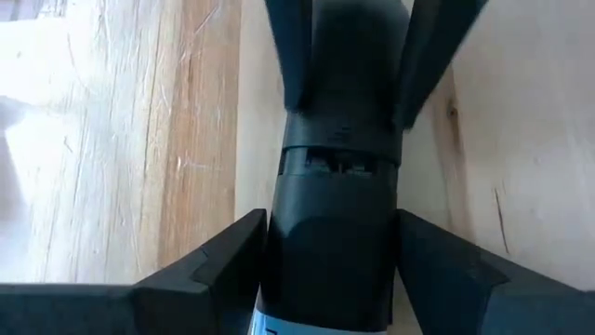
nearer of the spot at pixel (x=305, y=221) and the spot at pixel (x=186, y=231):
the spot at pixel (x=305, y=221)
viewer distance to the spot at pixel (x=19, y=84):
5.5 inches
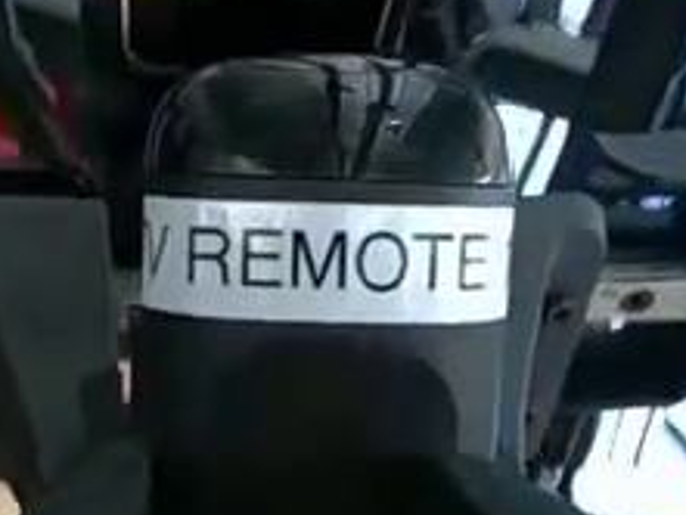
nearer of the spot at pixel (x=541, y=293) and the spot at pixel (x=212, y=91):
the spot at pixel (x=212, y=91)
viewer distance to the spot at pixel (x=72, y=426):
5.4 inches
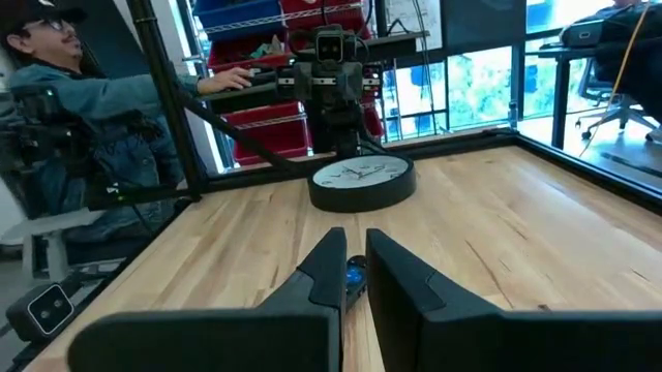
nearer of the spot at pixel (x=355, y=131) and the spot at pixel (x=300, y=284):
the spot at pixel (x=300, y=284)
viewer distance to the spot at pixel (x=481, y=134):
30.1 inches
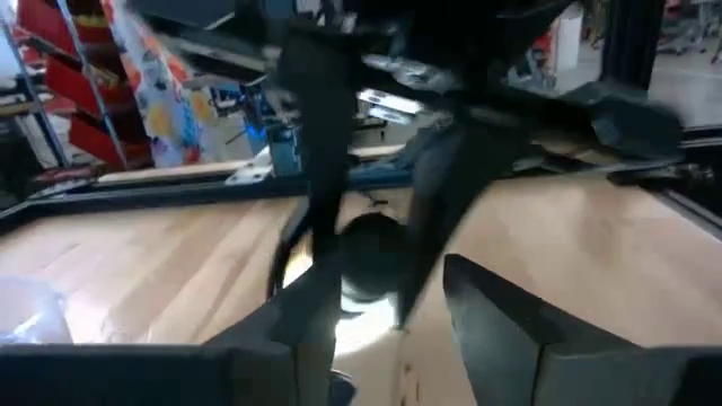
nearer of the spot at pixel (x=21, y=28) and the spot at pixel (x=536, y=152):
the spot at pixel (x=536, y=152)
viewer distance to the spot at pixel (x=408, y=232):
5.3 inches
